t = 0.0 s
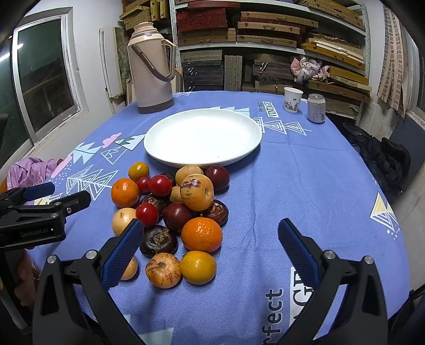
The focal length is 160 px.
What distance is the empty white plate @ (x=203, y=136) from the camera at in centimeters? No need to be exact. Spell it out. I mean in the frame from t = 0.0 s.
thirty-eight centimetres

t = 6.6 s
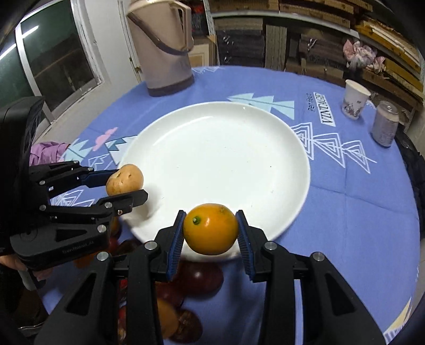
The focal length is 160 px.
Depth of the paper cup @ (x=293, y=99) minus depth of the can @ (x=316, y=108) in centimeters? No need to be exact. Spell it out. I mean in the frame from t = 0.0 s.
seven centimetres

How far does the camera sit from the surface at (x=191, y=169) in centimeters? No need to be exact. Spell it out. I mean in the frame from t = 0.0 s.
twenty-four centimetres

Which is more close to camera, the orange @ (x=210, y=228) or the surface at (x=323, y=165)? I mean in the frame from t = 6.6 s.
the orange @ (x=210, y=228)

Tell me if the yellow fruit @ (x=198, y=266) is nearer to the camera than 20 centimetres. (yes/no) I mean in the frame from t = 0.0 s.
yes

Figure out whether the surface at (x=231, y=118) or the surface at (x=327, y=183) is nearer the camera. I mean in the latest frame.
the surface at (x=327, y=183)

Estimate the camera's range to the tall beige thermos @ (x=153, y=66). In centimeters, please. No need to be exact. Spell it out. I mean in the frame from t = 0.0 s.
forty-six centimetres

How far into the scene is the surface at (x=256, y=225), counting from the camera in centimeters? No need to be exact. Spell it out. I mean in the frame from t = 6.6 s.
sixteen centimetres

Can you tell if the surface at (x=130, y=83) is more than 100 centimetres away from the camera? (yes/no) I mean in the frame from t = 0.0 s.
yes

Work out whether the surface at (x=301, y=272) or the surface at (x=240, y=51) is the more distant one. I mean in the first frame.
the surface at (x=240, y=51)

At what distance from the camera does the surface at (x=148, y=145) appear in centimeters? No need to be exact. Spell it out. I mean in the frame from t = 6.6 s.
twenty-six centimetres

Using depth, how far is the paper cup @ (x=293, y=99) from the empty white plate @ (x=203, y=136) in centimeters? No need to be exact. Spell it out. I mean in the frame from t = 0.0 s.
thirty-seven centimetres

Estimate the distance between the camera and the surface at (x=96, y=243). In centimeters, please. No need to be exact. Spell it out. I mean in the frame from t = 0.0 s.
nineteen centimetres

